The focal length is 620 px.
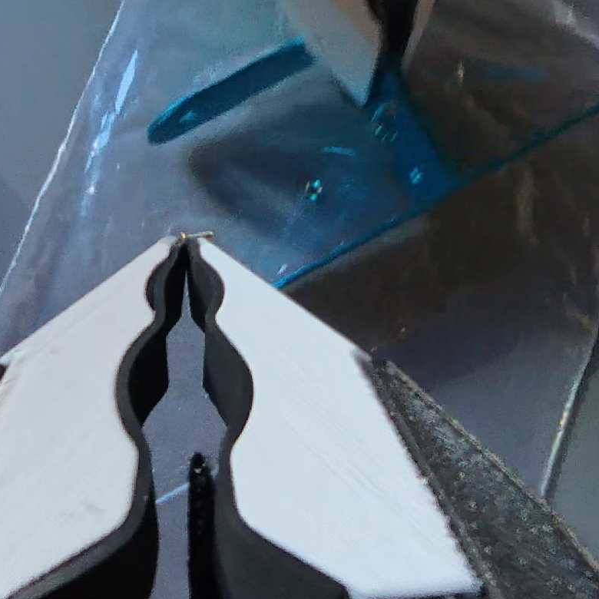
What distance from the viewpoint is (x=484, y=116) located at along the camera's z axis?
0.701ft

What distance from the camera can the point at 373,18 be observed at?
0.16 m

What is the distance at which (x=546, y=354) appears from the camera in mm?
210

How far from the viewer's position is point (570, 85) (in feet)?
0.73

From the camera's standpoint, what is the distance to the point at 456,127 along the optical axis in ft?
0.69
